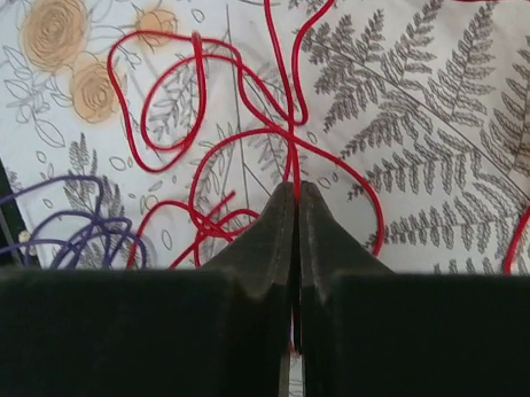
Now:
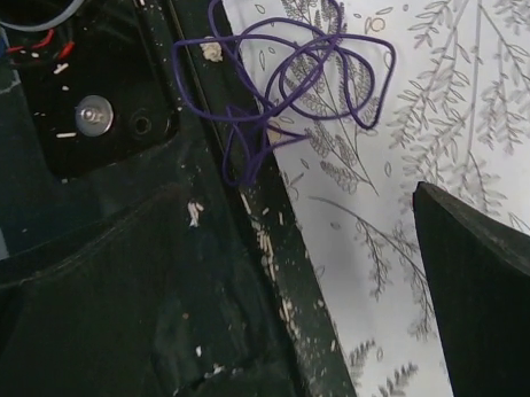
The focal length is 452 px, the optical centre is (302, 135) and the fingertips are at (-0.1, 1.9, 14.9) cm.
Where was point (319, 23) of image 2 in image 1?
[99, 209]
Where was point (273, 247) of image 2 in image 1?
out of view
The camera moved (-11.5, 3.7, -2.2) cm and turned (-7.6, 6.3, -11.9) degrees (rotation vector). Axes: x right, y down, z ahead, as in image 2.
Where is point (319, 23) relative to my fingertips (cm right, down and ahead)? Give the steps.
Match in image 1: (99, 209)
Lens distortion: small
With the camera's turn undone = (99, 209) rotated by (7.6, -6.3, 11.9) degrees = (32, 100)
Parallax in x = 32 − 319 = -287 px
Pixels from centre = 32 − 302 = -270 px
Depth = (focal length × move right − pixels from centre × move ahead) ÷ parallax = (452 × (-11.5) − (-270) × (-2.2)) ÷ (-287) = (-5198 − 594) ÷ (-287) = -5792 ÷ (-287) = 20.2 cm
Right of the camera = (x − centre x) × depth ÷ focal length = (319 − 302) × 20.2 ÷ 452 = 0.8 cm
Down from the camera = (y − centre y) × depth ÷ focal length = (23 − 135) × 20.2 ÷ 452 = -5.0 cm
From the fingertips = (right, down, depth) − fingertips = (0.8, -5.0, 20.2) − (-0.1, 1.9, 14.9) = (0.9, -6.9, 5.3) cm
Between the fingers? no
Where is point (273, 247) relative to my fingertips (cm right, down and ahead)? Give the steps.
Match in image 1: out of view, so can't triangulate
Depth ≈ 22.0 cm
Right of the camera = (x − centre x) × depth ÷ focal length = (273 − 302) × 22.0 ÷ 452 = -1.4 cm
Down from the camera = (y − centre y) × depth ÷ focal length = (247 − 135) × 22.0 ÷ 452 = 5.5 cm
From the fingertips = (right, down, depth) − fingertips = (-1.4, 5.5, 22.0) − (-0.1, 1.9, 14.9) = (-1.3, 3.6, 7.1) cm
Between the fingers? no
